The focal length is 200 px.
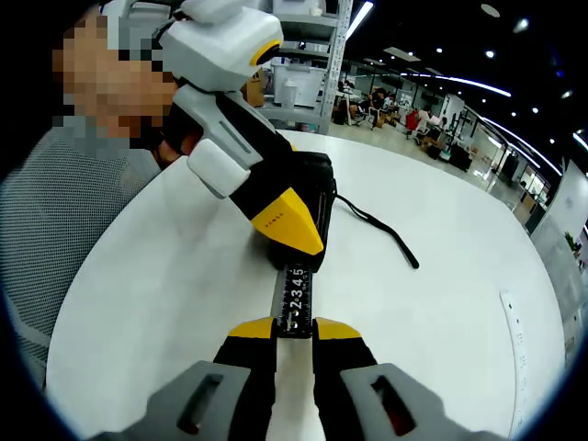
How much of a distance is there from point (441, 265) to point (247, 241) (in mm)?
235

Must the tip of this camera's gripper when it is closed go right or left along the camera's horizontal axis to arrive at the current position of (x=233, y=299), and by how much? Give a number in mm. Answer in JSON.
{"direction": "left", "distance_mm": 56}

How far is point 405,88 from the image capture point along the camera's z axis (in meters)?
3.996

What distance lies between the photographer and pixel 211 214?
209mm

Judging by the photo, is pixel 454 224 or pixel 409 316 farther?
pixel 454 224

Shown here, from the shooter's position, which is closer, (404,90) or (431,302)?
(431,302)

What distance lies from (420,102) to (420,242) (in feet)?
21.307

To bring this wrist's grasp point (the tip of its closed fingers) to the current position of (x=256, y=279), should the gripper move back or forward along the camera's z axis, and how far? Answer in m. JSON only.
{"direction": "forward", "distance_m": 0.033}

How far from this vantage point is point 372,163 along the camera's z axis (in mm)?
383

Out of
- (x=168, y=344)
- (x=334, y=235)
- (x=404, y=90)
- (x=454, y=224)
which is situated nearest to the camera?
(x=168, y=344)

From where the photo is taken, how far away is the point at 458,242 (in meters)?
0.236

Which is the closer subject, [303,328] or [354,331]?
[354,331]

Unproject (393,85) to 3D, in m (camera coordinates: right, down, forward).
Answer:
(2.785, -4.134, 4.037)

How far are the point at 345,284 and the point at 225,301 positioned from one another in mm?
105

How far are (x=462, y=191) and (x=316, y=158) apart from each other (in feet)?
1.762

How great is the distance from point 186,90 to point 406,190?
0.362 metres

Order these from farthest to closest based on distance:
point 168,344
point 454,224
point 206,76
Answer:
point 454,224, point 168,344, point 206,76

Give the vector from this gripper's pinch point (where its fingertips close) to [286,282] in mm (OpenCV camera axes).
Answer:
(-13, -20, 19)

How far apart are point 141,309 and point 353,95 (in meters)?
4.767

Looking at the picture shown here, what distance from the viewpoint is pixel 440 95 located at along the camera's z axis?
12.016ft

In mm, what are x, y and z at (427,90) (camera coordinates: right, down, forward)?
(3952, -4185, 3806)

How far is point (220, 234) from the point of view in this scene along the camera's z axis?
0.189 m

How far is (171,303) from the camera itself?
127 mm

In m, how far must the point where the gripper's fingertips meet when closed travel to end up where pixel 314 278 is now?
0.047

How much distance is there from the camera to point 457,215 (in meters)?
0.297

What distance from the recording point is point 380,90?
162.20 inches

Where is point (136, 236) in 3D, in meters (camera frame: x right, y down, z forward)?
(-0.187, 0.011, 0.167)
